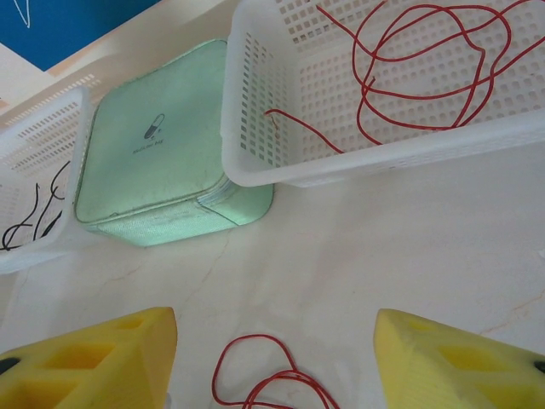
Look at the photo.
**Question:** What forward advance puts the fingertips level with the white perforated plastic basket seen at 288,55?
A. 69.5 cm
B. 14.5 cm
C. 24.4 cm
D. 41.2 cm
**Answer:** D. 41.2 cm

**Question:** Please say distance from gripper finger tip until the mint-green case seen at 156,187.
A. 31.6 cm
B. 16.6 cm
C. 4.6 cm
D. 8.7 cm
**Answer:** A. 31.6 cm

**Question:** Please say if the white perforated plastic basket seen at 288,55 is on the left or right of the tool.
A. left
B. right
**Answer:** B. right

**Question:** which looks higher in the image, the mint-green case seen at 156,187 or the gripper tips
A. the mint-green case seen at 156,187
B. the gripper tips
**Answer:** A. the mint-green case seen at 156,187

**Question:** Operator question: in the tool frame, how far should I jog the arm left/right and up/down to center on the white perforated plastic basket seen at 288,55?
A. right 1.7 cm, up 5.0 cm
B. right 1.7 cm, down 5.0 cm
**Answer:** A. right 1.7 cm, up 5.0 cm

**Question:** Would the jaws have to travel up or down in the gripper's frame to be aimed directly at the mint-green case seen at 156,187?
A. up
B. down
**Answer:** B. down

